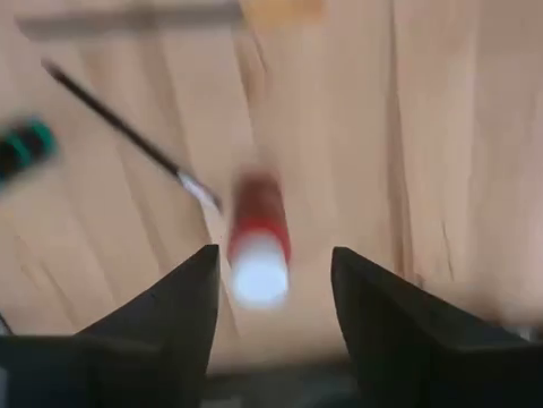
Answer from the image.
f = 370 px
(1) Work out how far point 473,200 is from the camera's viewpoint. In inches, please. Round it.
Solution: Around 10in
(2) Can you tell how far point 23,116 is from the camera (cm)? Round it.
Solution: Around 23cm
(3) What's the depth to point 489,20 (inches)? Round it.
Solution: Around 9in
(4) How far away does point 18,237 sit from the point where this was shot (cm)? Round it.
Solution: Around 26cm
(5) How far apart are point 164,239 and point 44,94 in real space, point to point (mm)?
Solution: Around 124mm
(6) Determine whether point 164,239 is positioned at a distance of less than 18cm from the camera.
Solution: No
